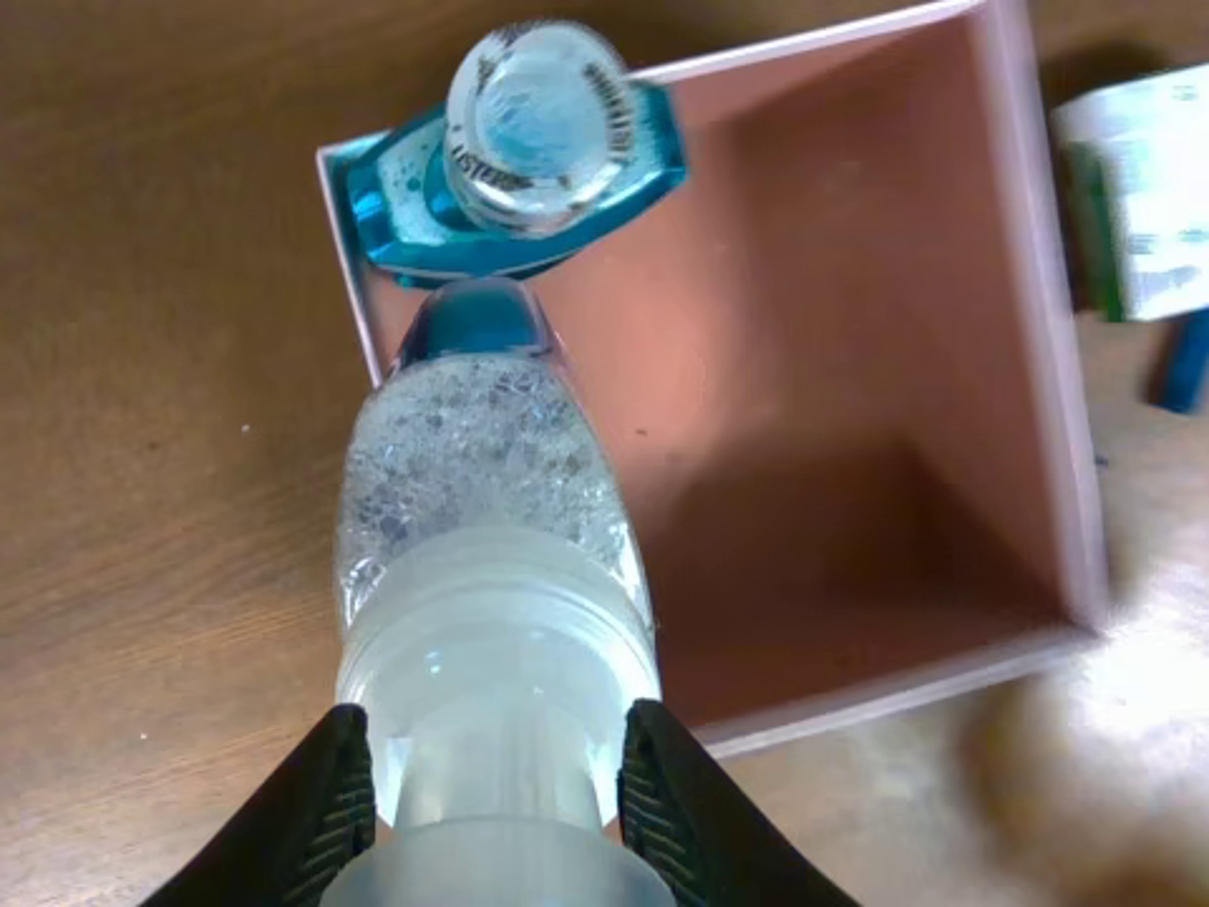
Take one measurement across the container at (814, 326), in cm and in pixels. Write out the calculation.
Real size ≈ 19.2 cm
Edge pixels: (754, 47), (906, 705)
Apparent size = √((906 - 754)² + (705 - 47)²) = 675 px
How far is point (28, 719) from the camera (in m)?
0.32
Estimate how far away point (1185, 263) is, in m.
0.29
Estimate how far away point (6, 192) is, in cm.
29.8
